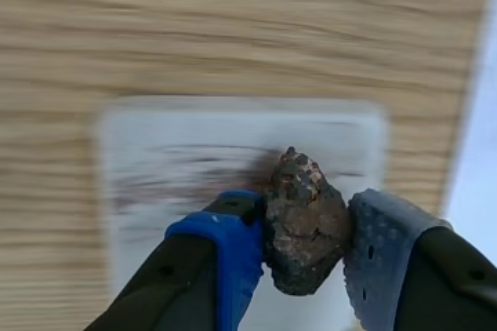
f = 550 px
1. Would the rough brown mineral at (303,222) go between two walls 1 centimetre apart? Yes or no?
no
2. How much distance lies between the white streak plate at (171,156) and the rough brown mineral at (303,222), point to point?
3.9 centimetres
